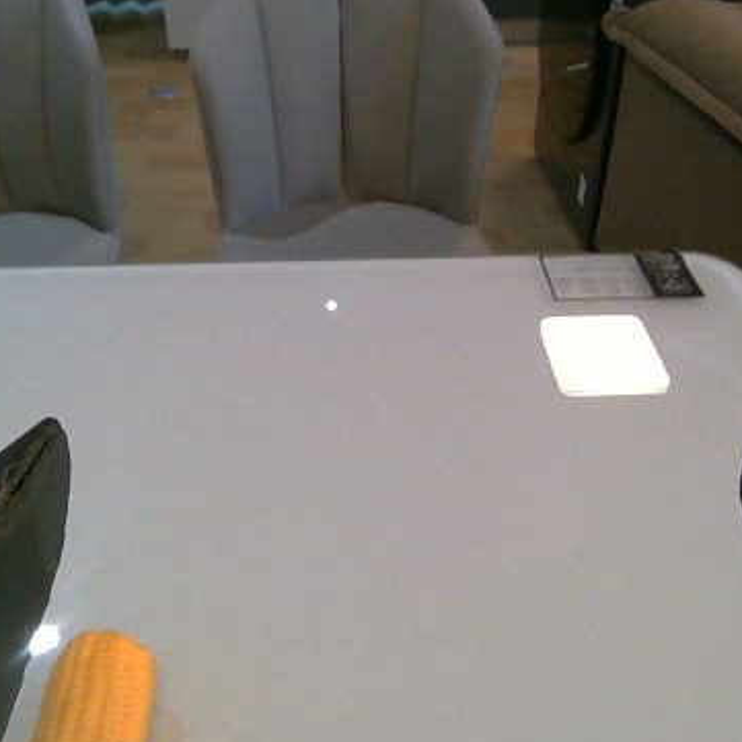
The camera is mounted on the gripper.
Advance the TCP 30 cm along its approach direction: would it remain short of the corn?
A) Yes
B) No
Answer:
B
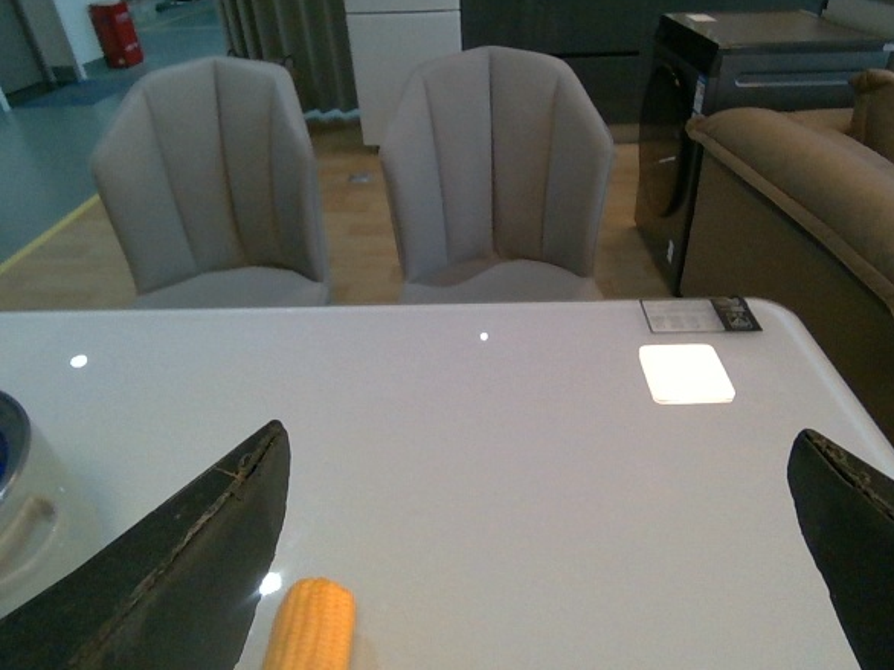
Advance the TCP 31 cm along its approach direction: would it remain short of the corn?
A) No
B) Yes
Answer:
A
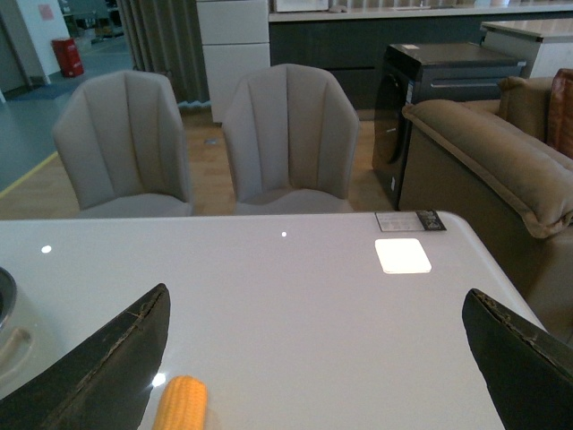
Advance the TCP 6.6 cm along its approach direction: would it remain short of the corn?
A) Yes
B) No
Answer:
A
